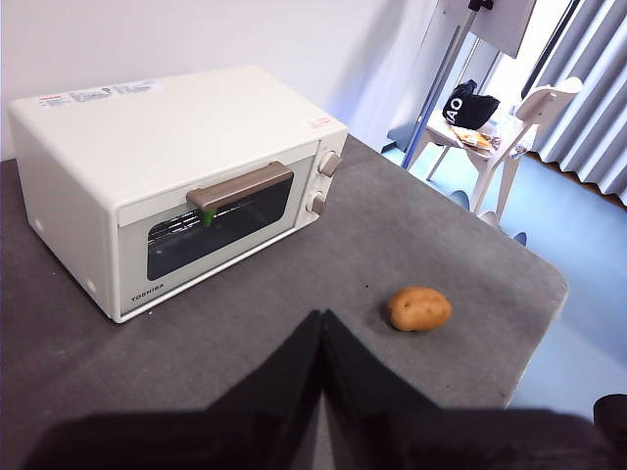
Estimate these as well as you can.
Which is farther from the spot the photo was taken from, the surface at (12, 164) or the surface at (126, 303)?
surface at (12, 164)
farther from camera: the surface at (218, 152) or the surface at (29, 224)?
surface at (29, 224)
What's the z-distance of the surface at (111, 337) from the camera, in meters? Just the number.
0.525
